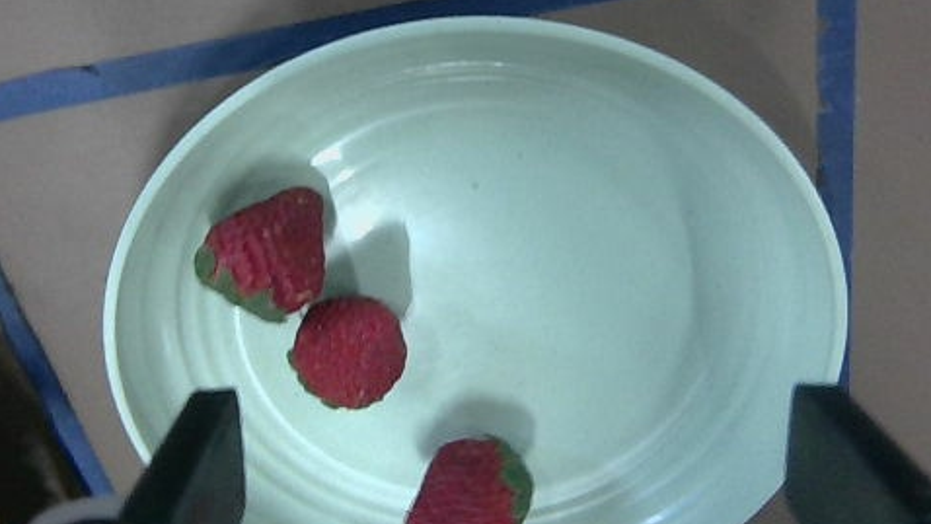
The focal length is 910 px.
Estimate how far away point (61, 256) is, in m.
0.256
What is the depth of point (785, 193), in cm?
22.9
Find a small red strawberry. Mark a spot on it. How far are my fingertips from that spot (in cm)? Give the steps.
Where the fingertips would meet: at (513, 413), depth ≈ 15.9 cm
Small red strawberry: at (474, 497), depth ≈ 26.5 cm
Ahead = object depth - fingertip depth = 26.5 - 15.9 = 10.6 cm
Right of the fingertips ≈ -0.4 cm
Down from the fingertips ≈ 5.0 cm
Straight-line distance = √(ahead² + right² + down²) = √(10.6² + (-0.4)² + 5.0²) = 11.7 cm
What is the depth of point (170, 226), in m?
0.232
